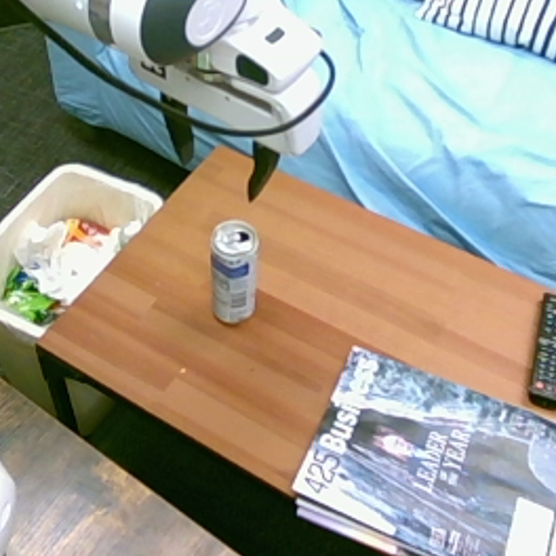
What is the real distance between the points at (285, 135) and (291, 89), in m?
0.05
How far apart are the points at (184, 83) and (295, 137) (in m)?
0.12
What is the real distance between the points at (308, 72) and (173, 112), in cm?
17.1
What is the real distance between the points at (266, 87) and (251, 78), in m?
0.01
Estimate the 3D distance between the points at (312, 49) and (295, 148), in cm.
8.9
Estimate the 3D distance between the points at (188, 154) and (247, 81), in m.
0.18
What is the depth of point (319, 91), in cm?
71.3
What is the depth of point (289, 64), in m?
0.67
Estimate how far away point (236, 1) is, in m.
0.61
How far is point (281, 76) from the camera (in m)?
0.67
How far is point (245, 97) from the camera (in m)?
0.73
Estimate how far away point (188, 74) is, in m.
0.76
